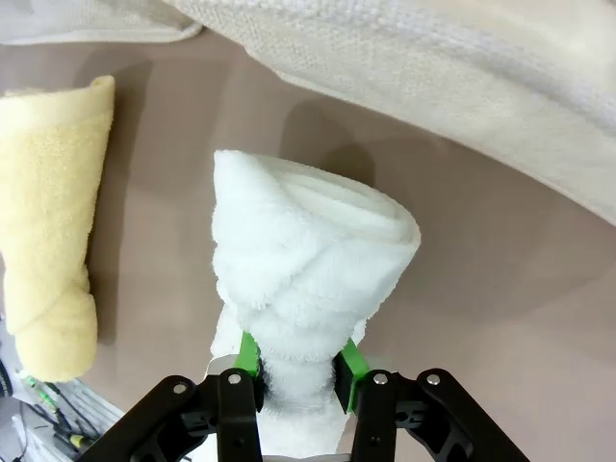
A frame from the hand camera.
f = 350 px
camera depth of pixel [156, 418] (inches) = 3.2
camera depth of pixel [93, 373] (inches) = 11.3
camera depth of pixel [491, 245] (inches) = 6.5
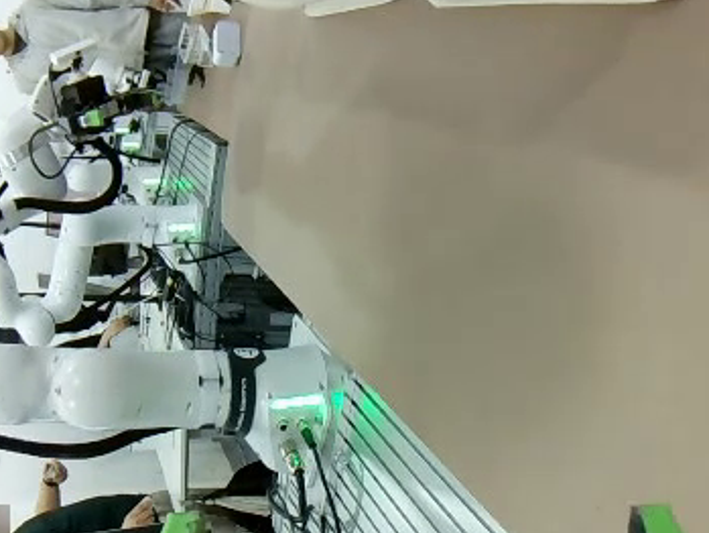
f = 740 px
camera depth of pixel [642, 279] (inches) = 13.4
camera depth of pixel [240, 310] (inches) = 91.1
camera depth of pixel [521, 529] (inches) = 16.1
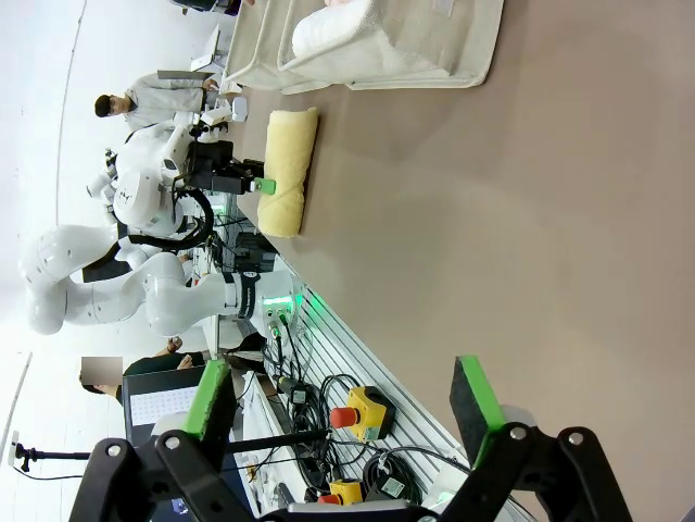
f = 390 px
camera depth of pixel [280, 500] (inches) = 43.3
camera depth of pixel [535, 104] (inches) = 10.8
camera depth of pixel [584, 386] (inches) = 9.3
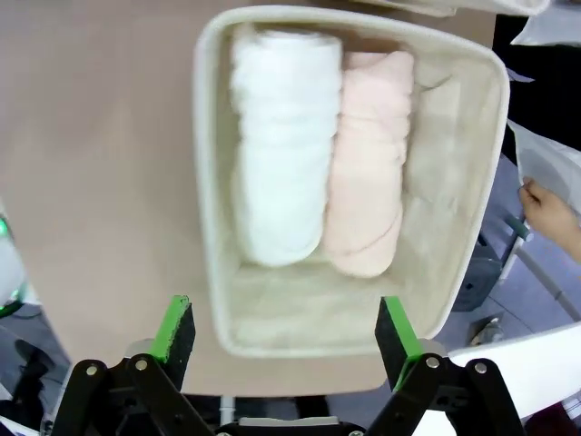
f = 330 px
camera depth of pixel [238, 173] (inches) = 10.1
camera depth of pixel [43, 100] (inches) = 10.4
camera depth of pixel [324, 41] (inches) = 7.4
